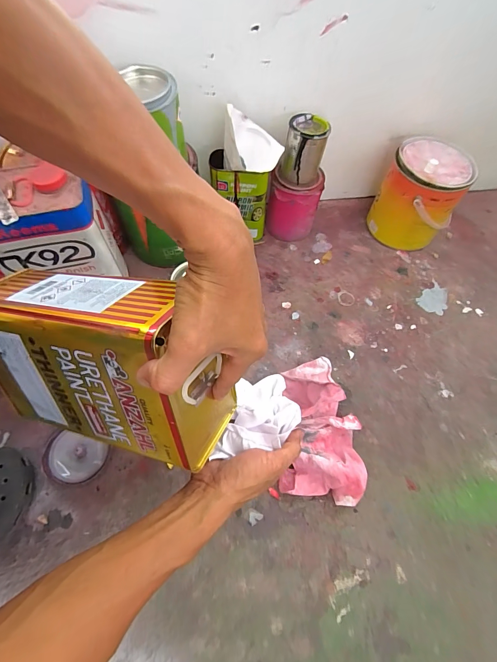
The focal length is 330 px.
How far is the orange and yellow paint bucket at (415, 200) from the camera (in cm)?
71.5
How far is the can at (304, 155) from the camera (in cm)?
62.3
